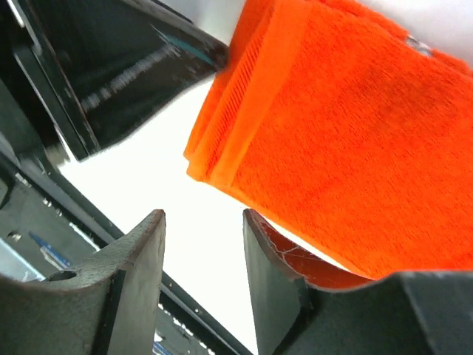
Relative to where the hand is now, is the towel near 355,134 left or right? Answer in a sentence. To center on the towel near 355,134, the arm must translate right.
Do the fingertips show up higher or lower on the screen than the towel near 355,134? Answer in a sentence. In the picture, the fingertips appear lower than the towel near 355,134.
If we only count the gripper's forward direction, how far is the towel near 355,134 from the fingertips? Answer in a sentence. Projected onto the approach axis, the distance from the fingertips to the towel near 355,134 comes to 0.04 m.
